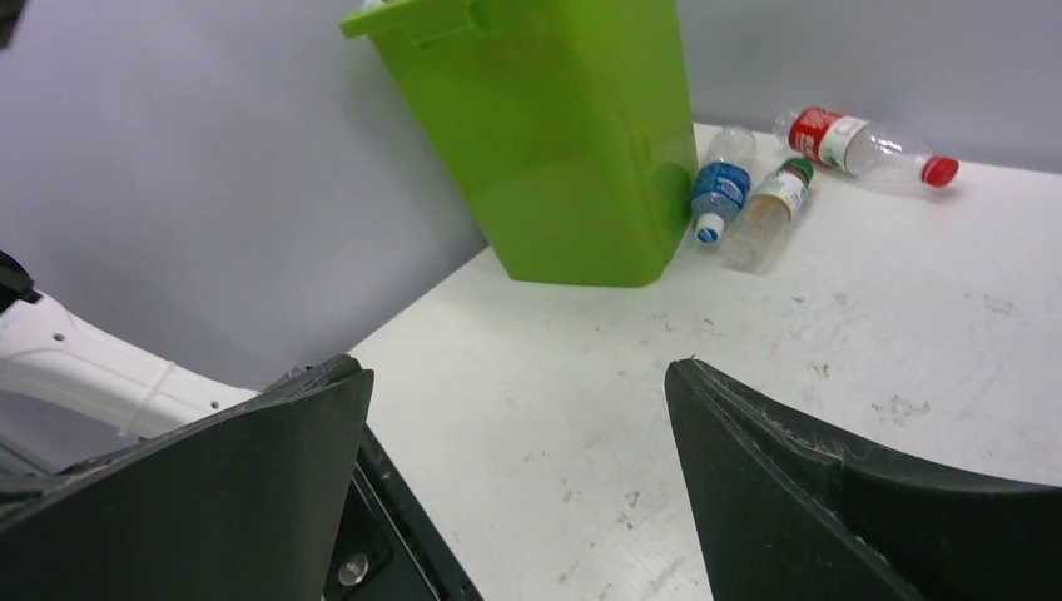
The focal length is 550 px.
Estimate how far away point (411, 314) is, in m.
0.801
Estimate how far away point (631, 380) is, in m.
0.561
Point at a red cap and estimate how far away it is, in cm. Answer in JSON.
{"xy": [942, 165], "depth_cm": 56.7}
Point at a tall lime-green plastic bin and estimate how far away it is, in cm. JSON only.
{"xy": [540, 80], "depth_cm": 50.4}
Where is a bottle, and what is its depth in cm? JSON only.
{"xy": [724, 182], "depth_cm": 65.8}
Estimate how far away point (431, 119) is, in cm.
60.1
